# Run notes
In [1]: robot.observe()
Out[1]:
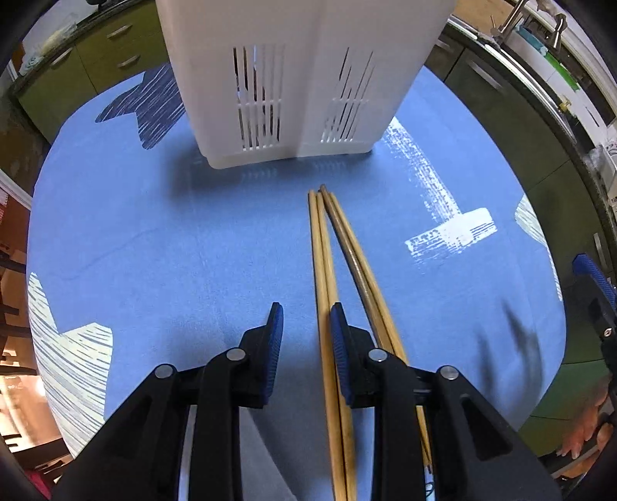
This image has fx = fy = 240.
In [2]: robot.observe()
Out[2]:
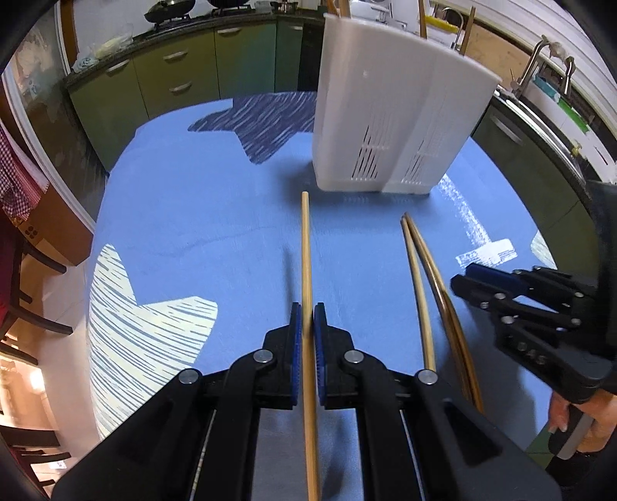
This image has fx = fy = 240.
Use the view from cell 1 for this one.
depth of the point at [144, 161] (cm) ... 15.7
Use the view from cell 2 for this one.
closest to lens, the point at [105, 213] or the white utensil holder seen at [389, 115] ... white utensil holder seen at [389, 115]
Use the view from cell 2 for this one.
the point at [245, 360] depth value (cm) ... 7.6
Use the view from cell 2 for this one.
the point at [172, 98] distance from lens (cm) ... 102.0
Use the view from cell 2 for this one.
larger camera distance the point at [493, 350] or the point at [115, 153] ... point at [115, 153]
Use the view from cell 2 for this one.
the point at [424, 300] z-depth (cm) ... 17.4
